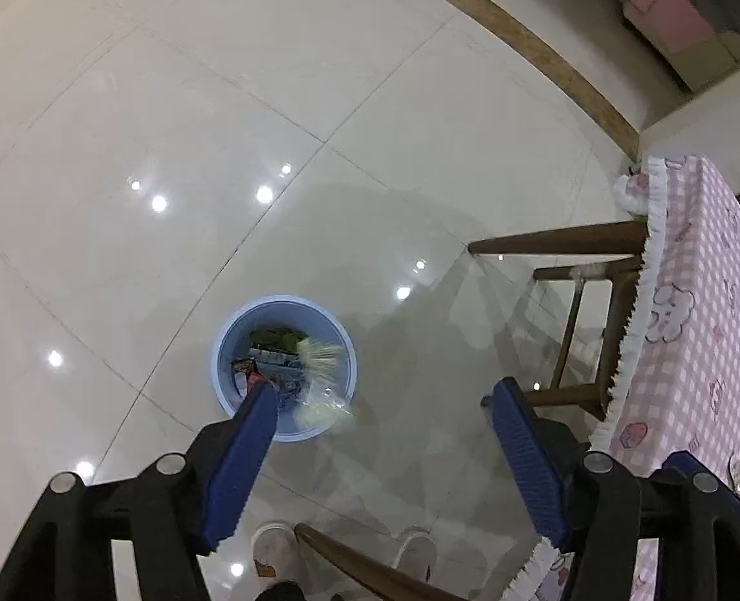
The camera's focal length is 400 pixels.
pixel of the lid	Not visible.
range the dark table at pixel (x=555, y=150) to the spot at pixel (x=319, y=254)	Dark table not found.
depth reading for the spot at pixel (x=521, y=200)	118.5 centimetres.
